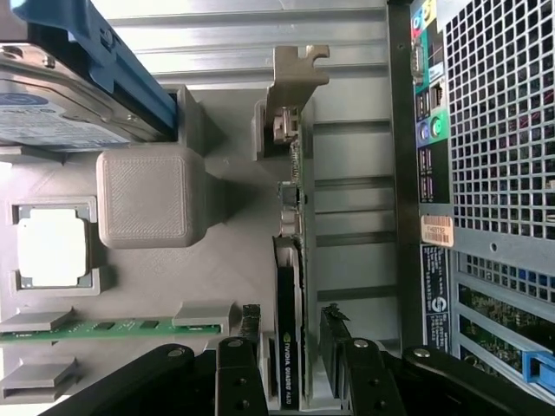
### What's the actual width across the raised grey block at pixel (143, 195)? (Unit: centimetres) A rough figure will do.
3 centimetres

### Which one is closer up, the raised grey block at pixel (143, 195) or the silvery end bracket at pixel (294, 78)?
the raised grey block

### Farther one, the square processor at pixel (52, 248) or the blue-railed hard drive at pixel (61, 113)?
the square processor

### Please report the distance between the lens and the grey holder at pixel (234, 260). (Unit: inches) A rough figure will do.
9 inches

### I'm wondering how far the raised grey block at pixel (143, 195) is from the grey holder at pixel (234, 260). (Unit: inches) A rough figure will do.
6 inches

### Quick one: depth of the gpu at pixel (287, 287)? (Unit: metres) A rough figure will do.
0.16 metres

